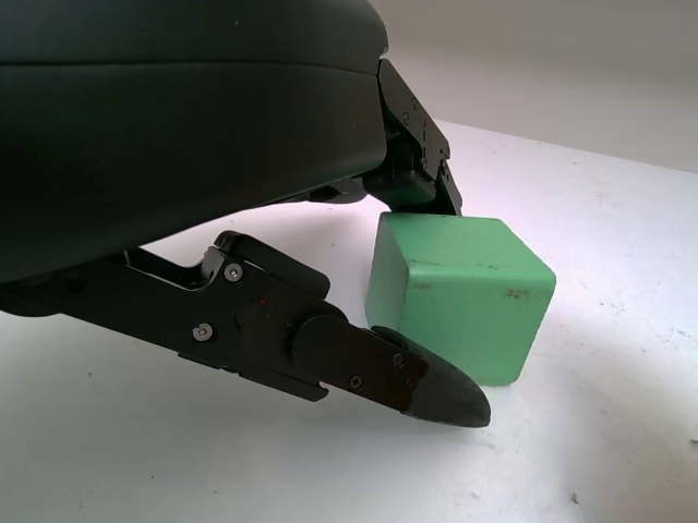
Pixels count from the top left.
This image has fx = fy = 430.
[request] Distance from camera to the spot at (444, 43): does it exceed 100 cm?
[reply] no
